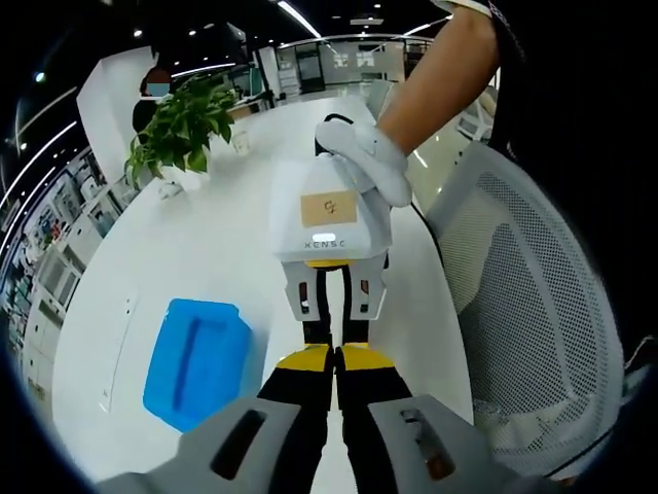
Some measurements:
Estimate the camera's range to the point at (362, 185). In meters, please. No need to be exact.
That's 0.10 meters.
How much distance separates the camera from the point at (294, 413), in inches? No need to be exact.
It's 2 inches away.
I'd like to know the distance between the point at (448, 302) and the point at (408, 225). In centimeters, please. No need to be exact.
Just about 15 centimeters.
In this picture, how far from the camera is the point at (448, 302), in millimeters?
It's roughly 248 millimeters from the lens.
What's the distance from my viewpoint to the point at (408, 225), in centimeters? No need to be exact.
Roughly 35 centimeters.
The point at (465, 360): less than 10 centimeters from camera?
no
